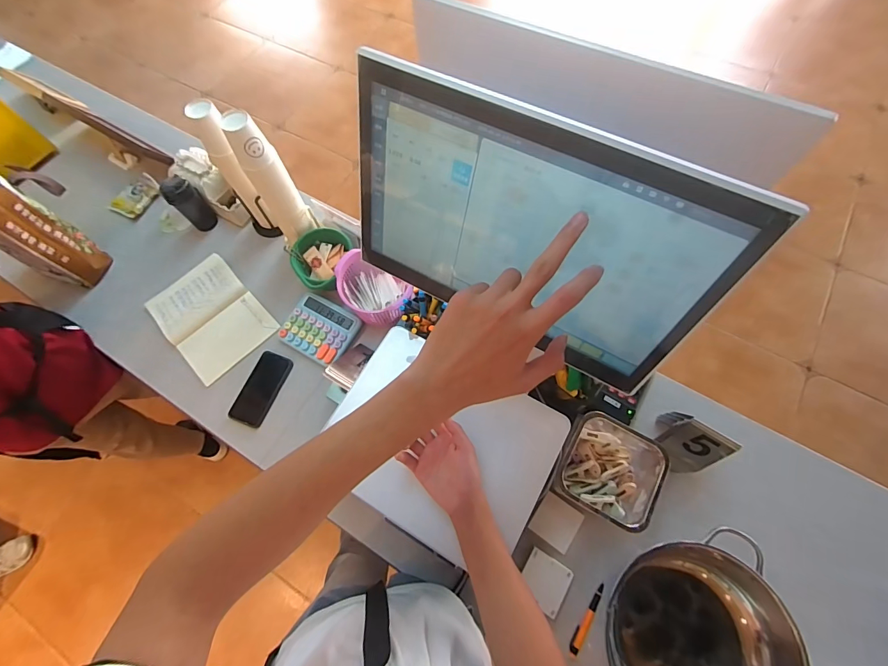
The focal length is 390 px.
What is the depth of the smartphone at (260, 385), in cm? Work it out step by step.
Opposite edges: (280, 355), (241, 423)
Actual size across the line of sight ~ 17.5 cm
Size in the image = sqrt((280 - 241)**2 + (423 - 355)**2) = 78 px
Depth = focal length * actual size / size in the image = 390 * 17.5 / 78 = 87.5 cm
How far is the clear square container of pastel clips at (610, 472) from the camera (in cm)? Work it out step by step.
Opposite edges: (564, 445), (660, 492)
Actual size across the line of sight ~ 19.4 cm
Size in the image = sqrt((660 - 564)**2 + (492 - 445)**2) = 107 px
Depth = focal length * actual size / size in the image = 390 * 19.4 / 107 = 70.7 cm
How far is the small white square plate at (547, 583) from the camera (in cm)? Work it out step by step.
Opposite edges: (566, 566), (544, 613)
Actual size across the line of sight ~ 9.3 cm
Size in the image = sqrt((566 - 544)**2 + (613 - 566)**2) = 52 px
Depth = focal length * actual size / size in the image = 390 * 9.3 / 52 = 69.8 cm
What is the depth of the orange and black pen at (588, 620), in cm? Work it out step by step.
Opposite edges: (602, 583), (571, 655)
Actual size across the line of sight ~ 13.6 cm
Size in the image = sqrt((602 - 571)**2 + (655 - 583)**2) = 78 px
Depth = focal length * actual size / size in the image = 390 * 13.6 / 78 = 68.0 cm
